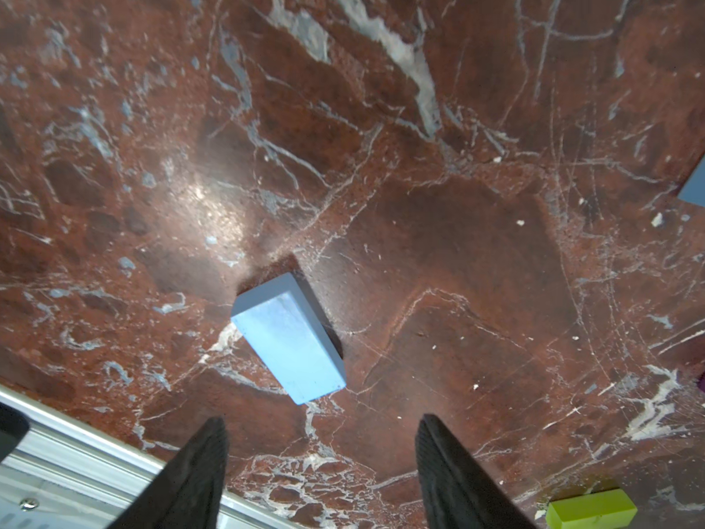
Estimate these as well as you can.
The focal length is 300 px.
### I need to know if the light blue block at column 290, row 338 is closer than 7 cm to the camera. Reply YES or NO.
NO.

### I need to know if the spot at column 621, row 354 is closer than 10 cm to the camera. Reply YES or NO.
NO.

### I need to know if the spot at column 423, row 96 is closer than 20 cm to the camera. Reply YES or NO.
YES.

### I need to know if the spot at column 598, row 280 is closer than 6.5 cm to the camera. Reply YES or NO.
NO.

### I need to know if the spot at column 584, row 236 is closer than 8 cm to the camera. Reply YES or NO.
NO.

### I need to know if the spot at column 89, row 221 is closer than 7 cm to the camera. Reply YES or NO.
NO.

